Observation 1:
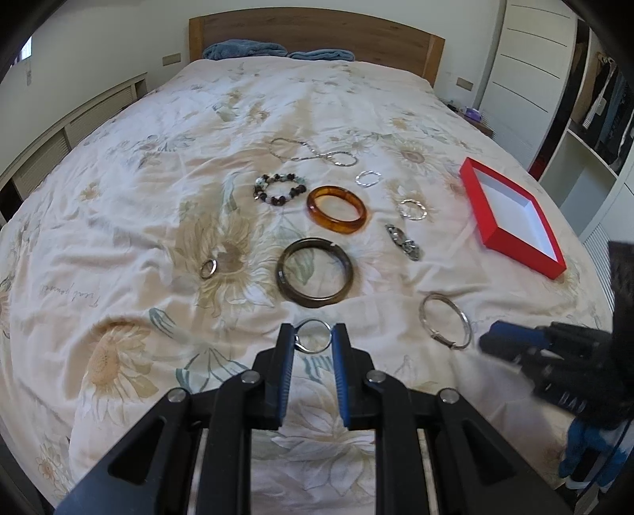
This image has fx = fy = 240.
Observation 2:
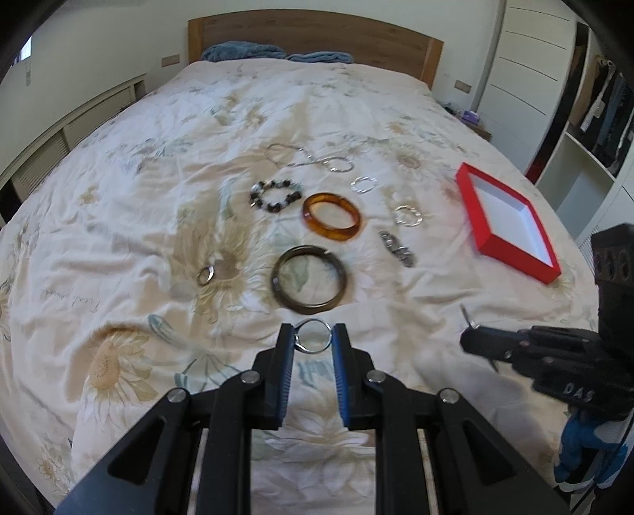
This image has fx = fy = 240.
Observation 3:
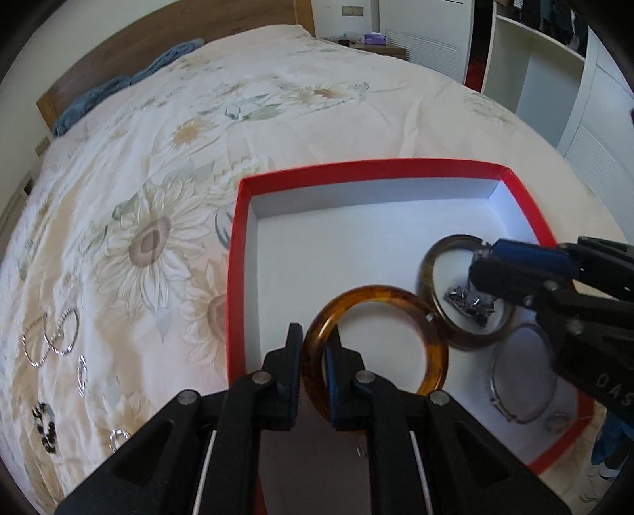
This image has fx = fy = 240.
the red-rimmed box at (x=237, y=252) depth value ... 4.7 in.
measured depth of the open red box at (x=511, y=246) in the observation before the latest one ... 10.3 in.
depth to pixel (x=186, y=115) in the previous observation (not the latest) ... 20.4 in.
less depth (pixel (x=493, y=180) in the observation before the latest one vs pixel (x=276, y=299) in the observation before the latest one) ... Pixel (x=276, y=299) in the observation before the latest one.
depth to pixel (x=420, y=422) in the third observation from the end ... 2.5 in.
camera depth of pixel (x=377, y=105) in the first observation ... 24.6 in.
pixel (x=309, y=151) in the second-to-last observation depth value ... 15.7 in.
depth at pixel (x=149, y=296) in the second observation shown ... 7.2 in.
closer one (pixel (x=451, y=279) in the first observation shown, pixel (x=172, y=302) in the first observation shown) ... Pixel (x=172, y=302) in the first observation shown.
